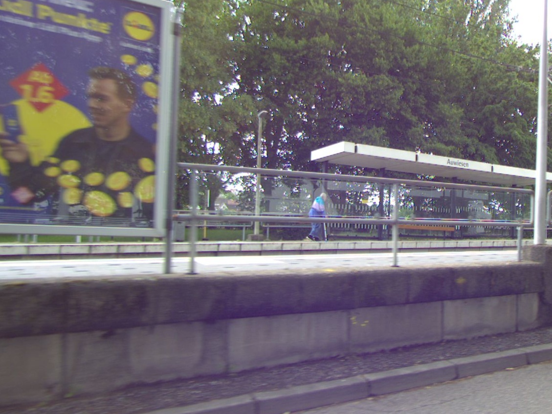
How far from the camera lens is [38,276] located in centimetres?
374

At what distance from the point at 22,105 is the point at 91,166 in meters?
0.58

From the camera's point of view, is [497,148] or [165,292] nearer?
[165,292]

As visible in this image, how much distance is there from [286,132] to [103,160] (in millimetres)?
24837

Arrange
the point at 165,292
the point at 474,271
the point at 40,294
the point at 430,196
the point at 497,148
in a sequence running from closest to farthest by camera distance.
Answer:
the point at 40,294
the point at 165,292
the point at 474,271
the point at 497,148
the point at 430,196

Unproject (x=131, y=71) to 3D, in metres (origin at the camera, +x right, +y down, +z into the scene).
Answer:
(-1.12, -1.03, 4.11)

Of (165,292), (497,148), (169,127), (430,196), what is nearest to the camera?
(165,292)

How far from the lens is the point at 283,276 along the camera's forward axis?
424cm

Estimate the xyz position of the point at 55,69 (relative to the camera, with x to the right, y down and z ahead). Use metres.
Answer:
(-1.57, -0.95, 3.86)

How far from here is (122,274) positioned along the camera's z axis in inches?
150

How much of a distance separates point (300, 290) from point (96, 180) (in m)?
1.85

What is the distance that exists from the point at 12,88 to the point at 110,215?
1.05 metres

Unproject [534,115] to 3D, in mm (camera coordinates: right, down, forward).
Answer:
(3368, -1156, 5887)

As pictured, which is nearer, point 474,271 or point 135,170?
point 135,170

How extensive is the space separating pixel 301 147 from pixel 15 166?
24.8 metres

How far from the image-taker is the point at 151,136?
405 centimetres

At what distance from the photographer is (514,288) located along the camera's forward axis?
529 centimetres

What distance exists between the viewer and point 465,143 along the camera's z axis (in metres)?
29.8

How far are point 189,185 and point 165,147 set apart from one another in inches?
14.2

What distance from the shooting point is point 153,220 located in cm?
408

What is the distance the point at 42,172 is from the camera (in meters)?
3.83

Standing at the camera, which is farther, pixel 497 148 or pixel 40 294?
pixel 497 148

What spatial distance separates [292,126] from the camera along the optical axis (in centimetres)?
2720
